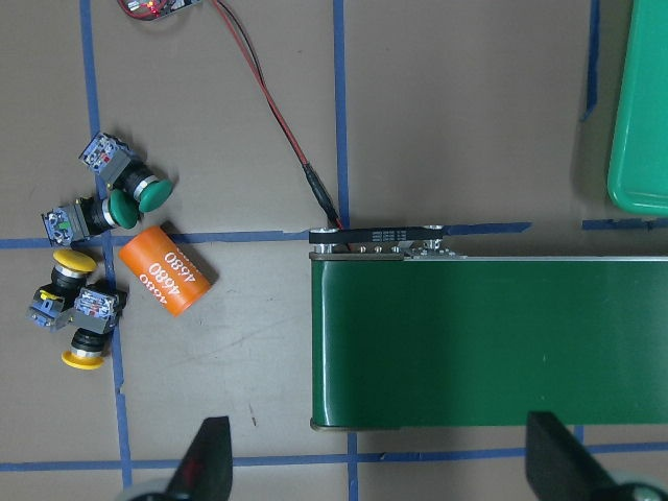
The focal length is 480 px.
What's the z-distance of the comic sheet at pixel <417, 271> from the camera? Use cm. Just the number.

Comic sheet not found.

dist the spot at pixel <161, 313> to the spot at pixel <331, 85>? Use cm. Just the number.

29.0

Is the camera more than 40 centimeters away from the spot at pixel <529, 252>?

Yep.

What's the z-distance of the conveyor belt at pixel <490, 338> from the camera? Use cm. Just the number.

42.5

